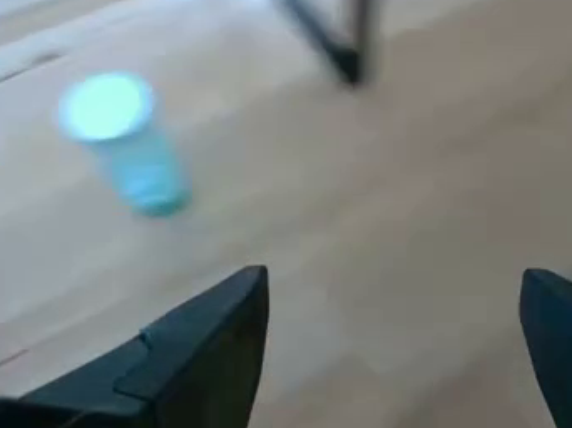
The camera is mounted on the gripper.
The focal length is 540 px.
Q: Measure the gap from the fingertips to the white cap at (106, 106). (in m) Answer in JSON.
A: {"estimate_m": 0.128}
